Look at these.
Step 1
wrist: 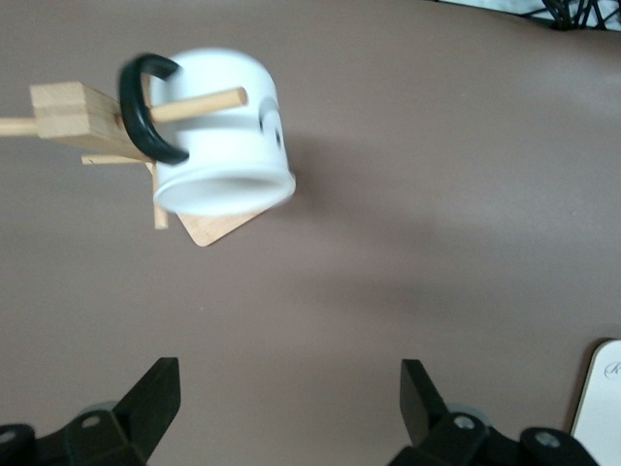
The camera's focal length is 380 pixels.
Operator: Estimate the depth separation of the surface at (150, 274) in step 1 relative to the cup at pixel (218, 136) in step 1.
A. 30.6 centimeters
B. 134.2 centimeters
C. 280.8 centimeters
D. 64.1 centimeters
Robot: A
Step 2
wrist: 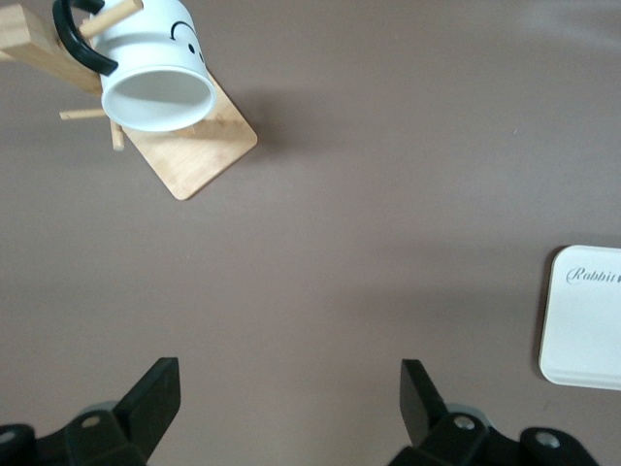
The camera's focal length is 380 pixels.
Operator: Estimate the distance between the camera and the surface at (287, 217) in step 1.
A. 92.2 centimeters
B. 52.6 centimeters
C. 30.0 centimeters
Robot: B
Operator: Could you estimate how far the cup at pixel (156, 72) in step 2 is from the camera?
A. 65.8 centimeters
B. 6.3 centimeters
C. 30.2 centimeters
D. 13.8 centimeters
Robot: C
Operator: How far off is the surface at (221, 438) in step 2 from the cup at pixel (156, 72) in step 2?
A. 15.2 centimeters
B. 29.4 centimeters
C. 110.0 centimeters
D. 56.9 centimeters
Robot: D
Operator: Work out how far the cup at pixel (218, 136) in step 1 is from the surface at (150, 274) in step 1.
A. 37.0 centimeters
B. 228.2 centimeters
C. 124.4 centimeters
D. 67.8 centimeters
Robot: A
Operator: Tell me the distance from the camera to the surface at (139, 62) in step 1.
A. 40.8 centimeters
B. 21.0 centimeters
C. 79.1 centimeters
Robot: B
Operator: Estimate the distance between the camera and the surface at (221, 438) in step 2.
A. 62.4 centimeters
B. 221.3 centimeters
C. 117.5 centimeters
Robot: A
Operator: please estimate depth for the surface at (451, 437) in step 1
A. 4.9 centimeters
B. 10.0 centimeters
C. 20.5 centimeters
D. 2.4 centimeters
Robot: B
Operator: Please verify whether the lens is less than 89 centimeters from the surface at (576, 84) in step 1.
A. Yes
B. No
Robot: A
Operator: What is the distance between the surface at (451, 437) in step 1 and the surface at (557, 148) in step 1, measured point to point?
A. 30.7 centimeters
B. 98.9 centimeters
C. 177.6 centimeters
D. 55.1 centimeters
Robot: D
